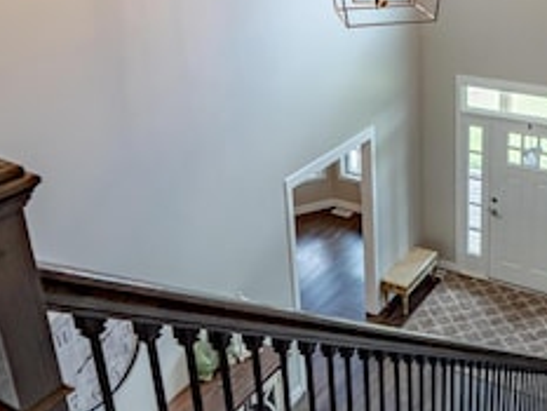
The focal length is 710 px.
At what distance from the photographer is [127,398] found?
14.8ft

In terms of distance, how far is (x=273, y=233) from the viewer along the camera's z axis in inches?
211

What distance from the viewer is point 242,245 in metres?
5.10

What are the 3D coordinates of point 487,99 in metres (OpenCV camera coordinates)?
(2.03, -0.99, 6.50)

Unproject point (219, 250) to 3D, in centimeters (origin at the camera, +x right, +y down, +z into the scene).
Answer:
(-31, 26, 490)

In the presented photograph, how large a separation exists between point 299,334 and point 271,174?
146 inches

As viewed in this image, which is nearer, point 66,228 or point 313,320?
point 313,320

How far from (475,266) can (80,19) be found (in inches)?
195

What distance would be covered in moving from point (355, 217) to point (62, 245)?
5.11 metres

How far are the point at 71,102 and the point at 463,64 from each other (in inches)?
154

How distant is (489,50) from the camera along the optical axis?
20.3 ft

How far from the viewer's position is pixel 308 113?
17.8ft

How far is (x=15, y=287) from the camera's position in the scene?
96 centimetres

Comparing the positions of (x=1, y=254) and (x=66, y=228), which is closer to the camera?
(x=1, y=254)

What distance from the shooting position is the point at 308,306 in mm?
7031

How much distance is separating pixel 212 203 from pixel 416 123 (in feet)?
9.48

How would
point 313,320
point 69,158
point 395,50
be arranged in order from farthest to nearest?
point 395,50, point 69,158, point 313,320

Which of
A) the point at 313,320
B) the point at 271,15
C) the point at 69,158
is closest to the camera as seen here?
the point at 313,320

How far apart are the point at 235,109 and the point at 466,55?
8.87ft

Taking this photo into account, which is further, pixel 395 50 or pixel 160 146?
pixel 395 50

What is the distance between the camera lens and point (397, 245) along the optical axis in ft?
23.3

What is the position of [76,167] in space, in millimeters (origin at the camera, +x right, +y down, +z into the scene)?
(-942, -214, 3849)

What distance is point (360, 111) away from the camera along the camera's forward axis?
236 inches
